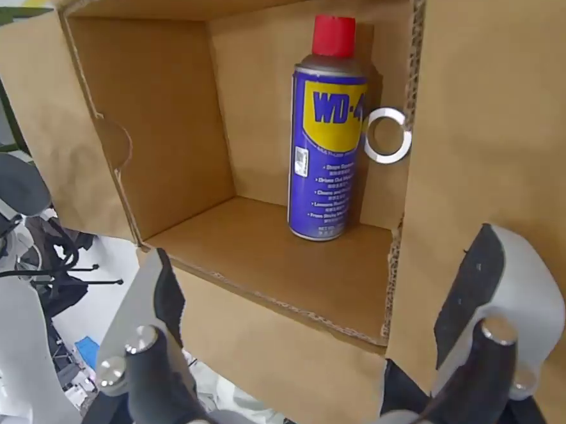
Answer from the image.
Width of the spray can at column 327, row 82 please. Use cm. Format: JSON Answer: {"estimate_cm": 6.1}
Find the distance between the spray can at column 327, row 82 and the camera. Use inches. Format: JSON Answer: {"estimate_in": 9.3}
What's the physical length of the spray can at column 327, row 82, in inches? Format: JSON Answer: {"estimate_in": 7.6}
